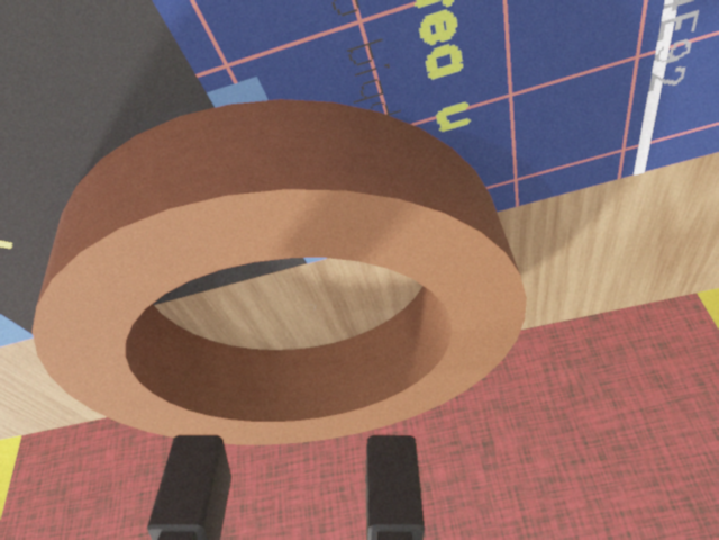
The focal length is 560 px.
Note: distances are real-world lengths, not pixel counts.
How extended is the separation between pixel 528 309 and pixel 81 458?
18.36 inches

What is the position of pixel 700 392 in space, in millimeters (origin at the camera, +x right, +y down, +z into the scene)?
(258, 92, 422)

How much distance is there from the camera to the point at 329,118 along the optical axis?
103 mm

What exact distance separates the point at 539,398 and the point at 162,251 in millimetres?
403

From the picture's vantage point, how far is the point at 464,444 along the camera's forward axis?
435 mm

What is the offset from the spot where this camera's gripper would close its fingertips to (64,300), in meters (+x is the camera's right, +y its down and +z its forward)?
(-0.043, -0.032, -0.009)

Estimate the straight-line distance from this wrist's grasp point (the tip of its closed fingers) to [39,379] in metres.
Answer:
0.11

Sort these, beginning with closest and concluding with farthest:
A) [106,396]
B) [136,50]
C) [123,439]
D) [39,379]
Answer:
[136,50], [106,396], [39,379], [123,439]

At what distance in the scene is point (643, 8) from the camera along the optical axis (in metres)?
0.10

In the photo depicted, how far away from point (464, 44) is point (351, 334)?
0.327 ft

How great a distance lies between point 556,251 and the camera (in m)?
0.15

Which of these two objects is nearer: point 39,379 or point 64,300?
point 64,300

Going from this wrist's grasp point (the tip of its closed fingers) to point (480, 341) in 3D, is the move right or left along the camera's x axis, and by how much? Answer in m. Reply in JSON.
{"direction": "right", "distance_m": 0.043}

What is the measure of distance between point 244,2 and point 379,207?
0.04 metres

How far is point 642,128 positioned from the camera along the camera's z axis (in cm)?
12.1

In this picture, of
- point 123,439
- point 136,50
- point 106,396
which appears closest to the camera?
point 136,50

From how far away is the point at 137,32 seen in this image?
0.09m

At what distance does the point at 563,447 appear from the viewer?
0.42 metres

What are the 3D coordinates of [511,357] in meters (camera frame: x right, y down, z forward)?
(0.128, 0.073, 0.469)

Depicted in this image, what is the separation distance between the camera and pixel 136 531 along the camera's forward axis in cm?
44.9

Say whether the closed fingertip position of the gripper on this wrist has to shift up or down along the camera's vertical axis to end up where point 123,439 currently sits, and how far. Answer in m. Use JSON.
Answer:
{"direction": "down", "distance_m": 0.113}

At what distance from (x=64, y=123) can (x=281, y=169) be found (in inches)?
1.72

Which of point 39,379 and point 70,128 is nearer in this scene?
point 70,128

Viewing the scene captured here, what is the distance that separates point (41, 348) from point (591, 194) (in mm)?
130

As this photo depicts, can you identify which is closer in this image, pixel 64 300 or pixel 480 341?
pixel 64 300

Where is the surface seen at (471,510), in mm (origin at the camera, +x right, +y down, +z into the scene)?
(82, 175, 407)

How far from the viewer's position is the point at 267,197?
91mm
